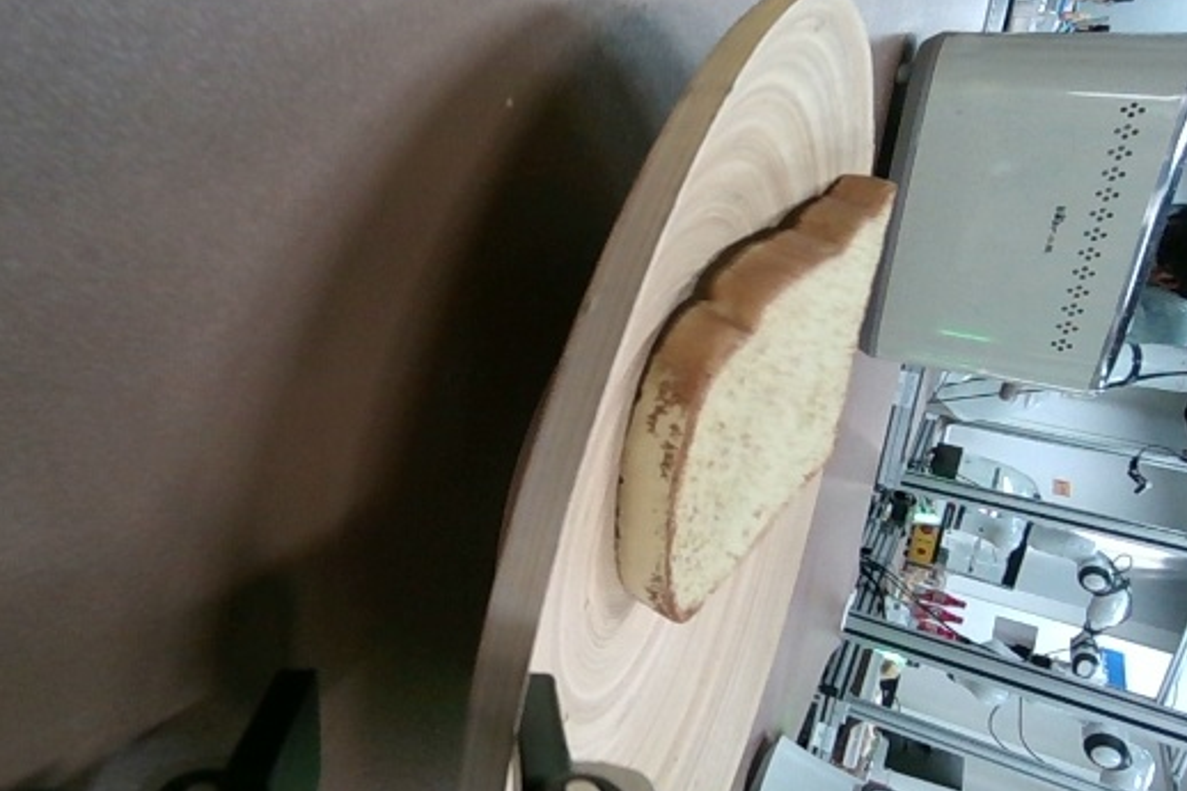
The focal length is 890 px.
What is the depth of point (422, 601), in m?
0.198
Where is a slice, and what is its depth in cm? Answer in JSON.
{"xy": [741, 397], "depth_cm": 25.1}
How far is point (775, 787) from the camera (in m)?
0.852
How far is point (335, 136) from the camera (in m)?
0.141
